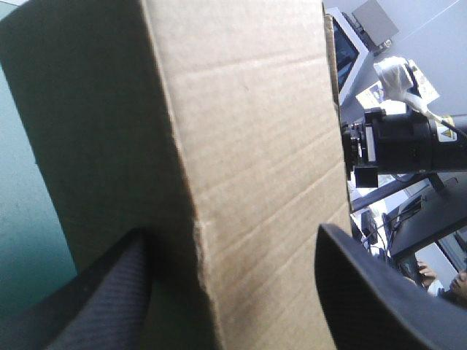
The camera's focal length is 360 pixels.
- How far to the side of the end effector does the box at [248, 109] lie? In inches, please.
= right: 0.2
- wrist camera: gripper needs up or down to point at the box at [248, 109]?
= up
